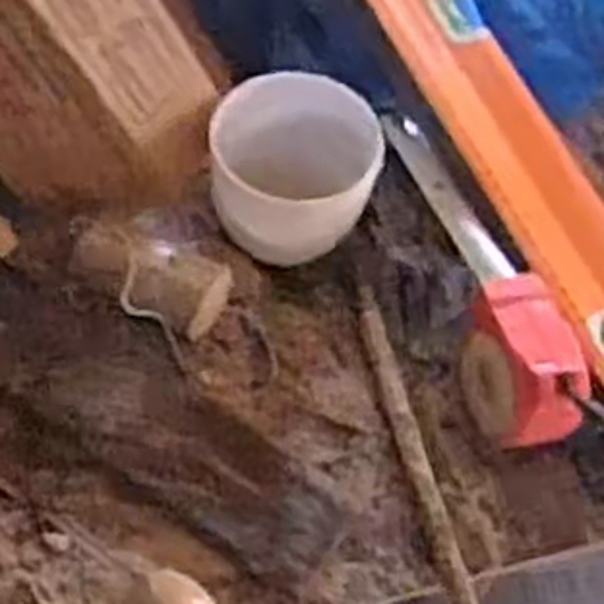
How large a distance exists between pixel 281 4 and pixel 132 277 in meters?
0.227

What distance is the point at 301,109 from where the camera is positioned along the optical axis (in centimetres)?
75.3

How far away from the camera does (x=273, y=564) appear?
0.675 m

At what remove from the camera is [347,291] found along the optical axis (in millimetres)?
776

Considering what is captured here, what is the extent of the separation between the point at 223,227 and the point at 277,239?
0.151 feet

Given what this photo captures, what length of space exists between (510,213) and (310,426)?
0.166 m

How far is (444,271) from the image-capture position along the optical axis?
0.799 m

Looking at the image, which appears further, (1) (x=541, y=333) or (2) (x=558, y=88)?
(2) (x=558, y=88)

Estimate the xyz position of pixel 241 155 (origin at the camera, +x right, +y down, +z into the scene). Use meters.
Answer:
(-0.036, -0.086, 0.761)

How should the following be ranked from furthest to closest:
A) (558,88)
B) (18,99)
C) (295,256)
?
(558,88), (295,256), (18,99)

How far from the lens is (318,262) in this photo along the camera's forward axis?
785 millimetres

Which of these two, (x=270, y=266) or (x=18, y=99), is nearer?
(x=18, y=99)

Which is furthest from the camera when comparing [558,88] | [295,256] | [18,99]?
[558,88]

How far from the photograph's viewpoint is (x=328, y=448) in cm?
71.3

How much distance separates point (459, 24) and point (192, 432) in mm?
297

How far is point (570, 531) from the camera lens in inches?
27.65

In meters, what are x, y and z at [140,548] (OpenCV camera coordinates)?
(-0.084, 0.129, 0.671)

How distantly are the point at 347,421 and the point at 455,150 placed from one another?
17.1 cm

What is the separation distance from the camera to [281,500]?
69.5 centimetres

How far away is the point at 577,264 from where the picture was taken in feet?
2.436

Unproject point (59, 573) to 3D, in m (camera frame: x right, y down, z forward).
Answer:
(-0.123, 0.138, 0.645)

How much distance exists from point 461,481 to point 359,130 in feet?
0.668

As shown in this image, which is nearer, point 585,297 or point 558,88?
point 585,297
